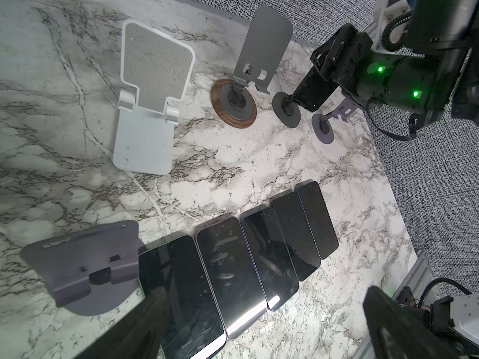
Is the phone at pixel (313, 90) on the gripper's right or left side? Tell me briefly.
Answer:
Easy: right.
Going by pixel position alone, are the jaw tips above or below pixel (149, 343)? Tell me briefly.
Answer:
The jaw tips appear above pixel (149, 343) in the 2D image.
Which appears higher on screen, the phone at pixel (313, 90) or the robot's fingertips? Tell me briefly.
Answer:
In the photo, the phone at pixel (313, 90) appears higher than the robot's fingertips.
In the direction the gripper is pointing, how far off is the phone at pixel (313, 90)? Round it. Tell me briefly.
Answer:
I'd say 15 inches.
